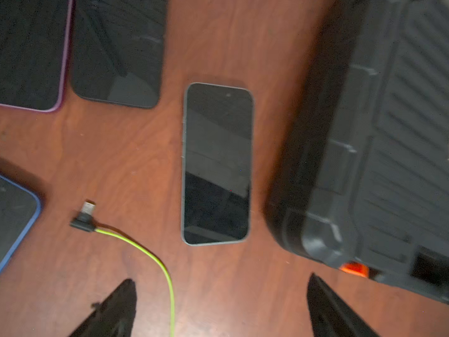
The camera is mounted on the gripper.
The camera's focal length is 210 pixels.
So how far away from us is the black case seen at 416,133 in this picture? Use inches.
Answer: 8.0
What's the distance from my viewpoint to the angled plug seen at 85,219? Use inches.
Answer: 7.2
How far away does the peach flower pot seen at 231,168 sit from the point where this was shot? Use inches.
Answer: no peach flower pot visible
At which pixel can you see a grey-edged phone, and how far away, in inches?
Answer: 217,165, 8.6in
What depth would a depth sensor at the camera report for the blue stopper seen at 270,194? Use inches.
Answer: no blue stopper in this image
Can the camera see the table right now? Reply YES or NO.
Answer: YES
